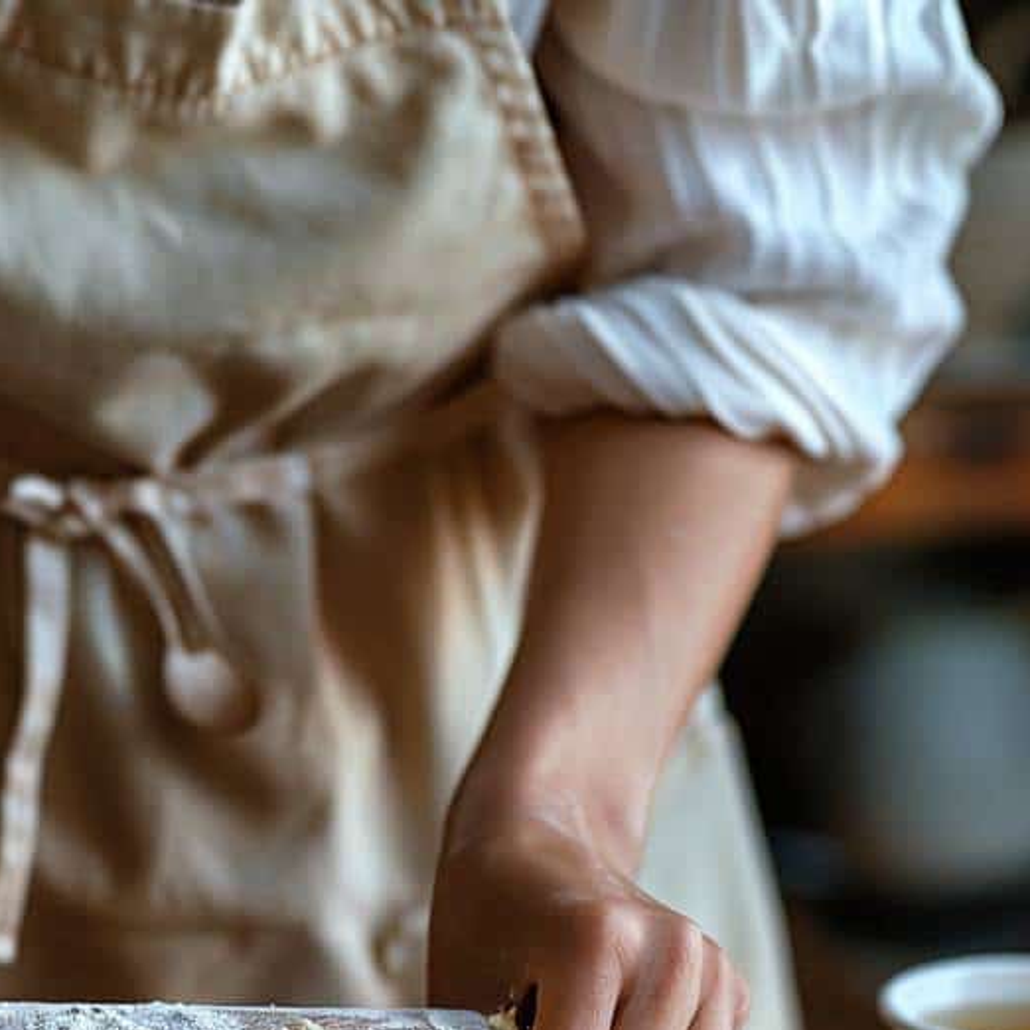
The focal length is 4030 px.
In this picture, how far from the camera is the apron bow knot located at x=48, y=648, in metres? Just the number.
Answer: 1.282
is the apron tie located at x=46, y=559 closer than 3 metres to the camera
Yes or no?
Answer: yes
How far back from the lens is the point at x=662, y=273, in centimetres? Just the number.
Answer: 124.7
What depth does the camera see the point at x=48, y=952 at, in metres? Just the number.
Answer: 1.334
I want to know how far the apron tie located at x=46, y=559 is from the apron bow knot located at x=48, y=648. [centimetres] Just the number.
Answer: 2.8
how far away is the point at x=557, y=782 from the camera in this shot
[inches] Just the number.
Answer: 45.5
